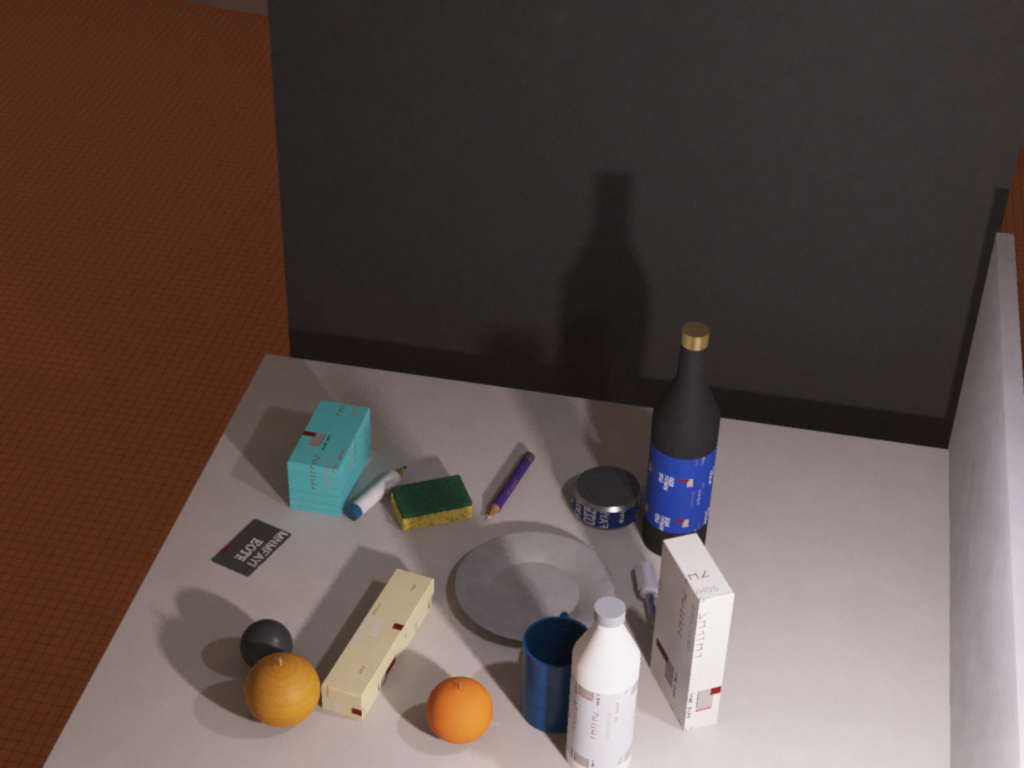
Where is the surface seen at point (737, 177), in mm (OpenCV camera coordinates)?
(284, -260, 2182)

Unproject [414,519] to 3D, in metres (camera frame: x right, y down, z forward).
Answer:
(-0.115, 0.160, 2.047)

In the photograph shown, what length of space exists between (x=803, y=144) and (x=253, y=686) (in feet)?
3.09

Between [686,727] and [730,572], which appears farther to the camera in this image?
[730,572]

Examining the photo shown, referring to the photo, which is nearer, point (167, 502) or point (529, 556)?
point (529, 556)

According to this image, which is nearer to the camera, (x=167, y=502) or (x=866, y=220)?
(x=866, y=220)

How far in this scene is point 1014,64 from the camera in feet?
6.64

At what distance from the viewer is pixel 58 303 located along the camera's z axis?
3559 mm

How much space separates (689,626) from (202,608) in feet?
1.84

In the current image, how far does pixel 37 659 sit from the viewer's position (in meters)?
2.76

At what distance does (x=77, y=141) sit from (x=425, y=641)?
8.297ft

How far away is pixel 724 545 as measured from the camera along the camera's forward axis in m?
2.05

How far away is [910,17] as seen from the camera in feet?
6.61

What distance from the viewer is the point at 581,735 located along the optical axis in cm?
173.1

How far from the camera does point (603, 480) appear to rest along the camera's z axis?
6.841 ft

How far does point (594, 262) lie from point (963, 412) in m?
0.52

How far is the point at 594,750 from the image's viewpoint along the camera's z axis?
68.29 inches
